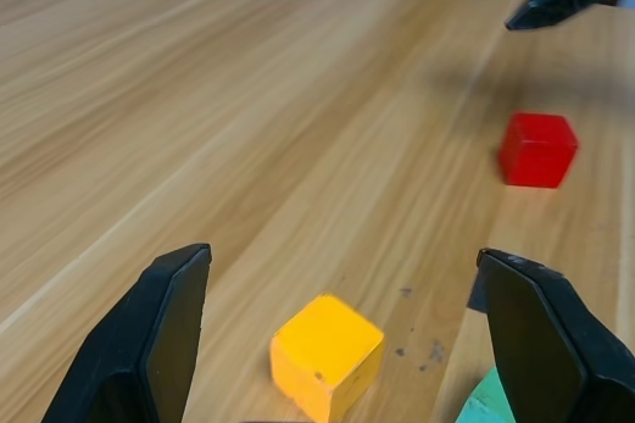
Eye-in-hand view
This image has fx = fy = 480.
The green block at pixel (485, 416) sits 0.201 m from the camera.
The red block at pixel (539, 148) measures 0.053 m across.
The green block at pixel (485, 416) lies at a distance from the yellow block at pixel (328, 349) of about 0.072 m.
